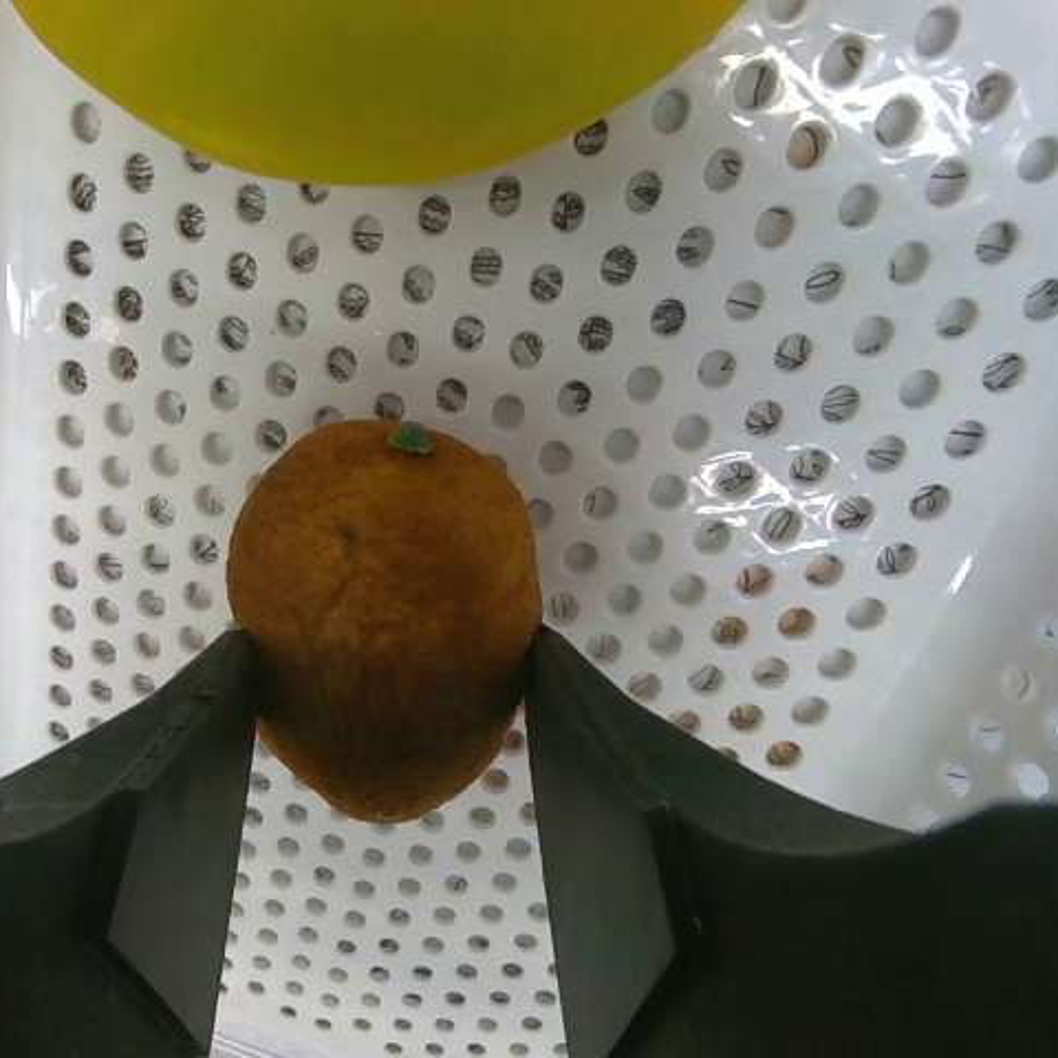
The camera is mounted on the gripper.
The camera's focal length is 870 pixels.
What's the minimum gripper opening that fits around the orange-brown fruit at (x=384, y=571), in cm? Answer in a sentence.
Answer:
My estimate is 4.5 centimeters.
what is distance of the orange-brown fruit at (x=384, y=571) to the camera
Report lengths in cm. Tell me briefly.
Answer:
Approximately 12.7 centimeters.
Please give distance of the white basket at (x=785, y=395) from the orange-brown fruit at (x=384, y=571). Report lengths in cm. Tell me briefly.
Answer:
About 7.6 centimeters, straight-line.
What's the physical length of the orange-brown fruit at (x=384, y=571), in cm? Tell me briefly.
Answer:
Roughly 6.4 centimeters at its longest.
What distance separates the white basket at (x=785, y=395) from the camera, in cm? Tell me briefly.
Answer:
14.7 centimeters, roughly.
